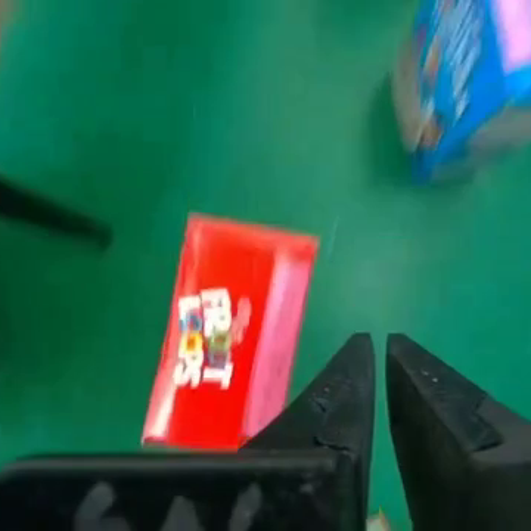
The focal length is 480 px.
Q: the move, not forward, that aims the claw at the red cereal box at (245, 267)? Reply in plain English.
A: Move 3.9 cm left and 0.4 cm up.
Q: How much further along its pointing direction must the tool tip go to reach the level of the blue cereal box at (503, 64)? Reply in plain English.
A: The blue cereal box at (503, 64) is 8.6 cm ahead.
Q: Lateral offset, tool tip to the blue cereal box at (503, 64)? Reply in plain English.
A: Probably 4.9 cm right.
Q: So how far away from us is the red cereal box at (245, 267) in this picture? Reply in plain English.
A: Approximately 15.1 cm.
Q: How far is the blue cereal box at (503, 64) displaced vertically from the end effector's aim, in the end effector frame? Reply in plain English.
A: Offset is 6.6 cm up.
